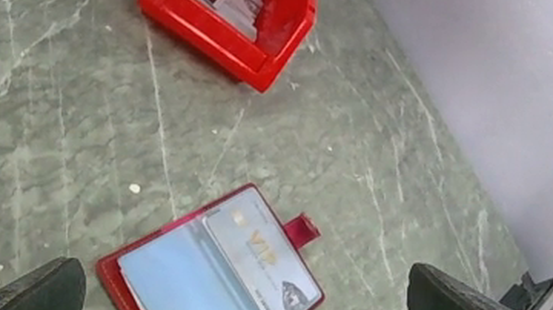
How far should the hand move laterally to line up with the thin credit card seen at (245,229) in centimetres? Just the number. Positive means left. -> +0.6
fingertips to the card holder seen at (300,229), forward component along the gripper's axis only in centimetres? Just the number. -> 19.4
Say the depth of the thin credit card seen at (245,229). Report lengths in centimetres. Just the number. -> 41.2
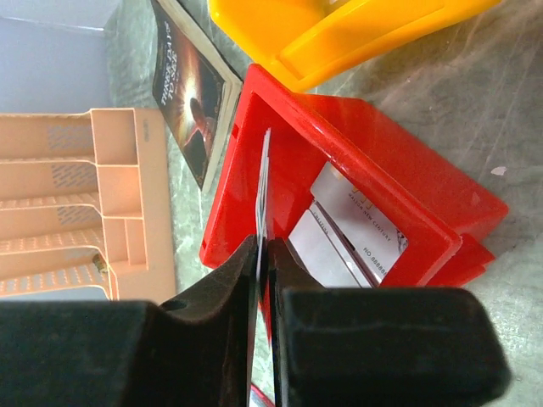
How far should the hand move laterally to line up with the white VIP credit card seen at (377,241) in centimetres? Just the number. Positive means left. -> -6.0
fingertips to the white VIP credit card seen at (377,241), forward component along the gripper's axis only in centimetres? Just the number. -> 2.2
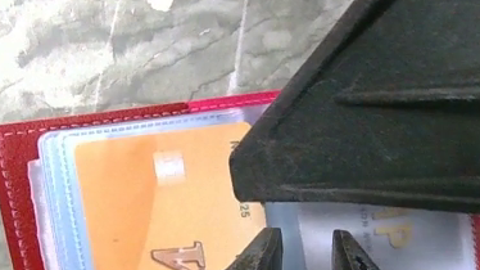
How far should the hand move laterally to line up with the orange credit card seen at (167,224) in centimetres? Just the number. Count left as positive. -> +4.6
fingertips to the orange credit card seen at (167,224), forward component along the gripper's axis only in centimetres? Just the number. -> 0.7
